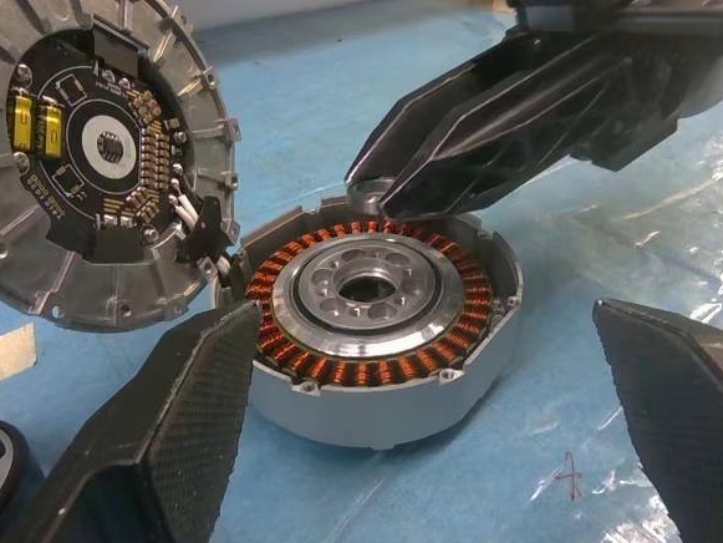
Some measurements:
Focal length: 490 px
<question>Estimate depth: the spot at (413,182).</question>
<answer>Somewhere near 122 millimeters.</answer>
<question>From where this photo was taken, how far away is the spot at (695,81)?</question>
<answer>Roughly 131 millimeters.</answer>
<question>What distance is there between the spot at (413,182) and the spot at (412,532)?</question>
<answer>Around 88 millimeters.</answer>
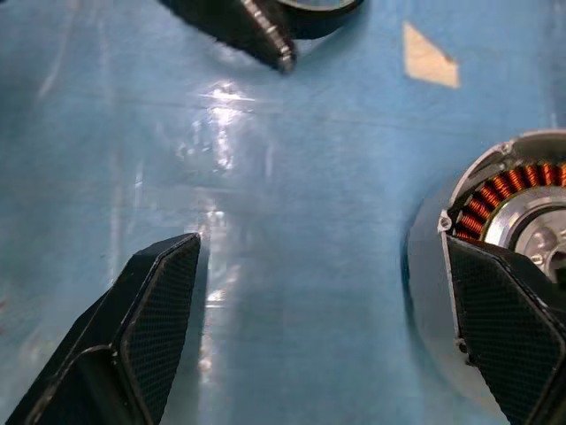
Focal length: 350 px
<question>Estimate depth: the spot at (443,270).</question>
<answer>Somewhere near 96 millimeters.</answer>
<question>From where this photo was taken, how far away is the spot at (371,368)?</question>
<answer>Roughly 116 millimeters.</answer>
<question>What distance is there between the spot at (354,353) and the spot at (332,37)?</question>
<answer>Around 129 millimeters.</answer>
